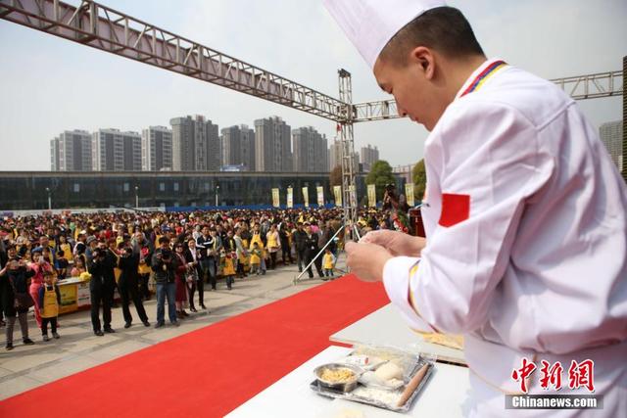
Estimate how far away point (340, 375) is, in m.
2.072
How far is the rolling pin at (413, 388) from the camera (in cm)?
195.5
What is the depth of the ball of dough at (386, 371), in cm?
213.7
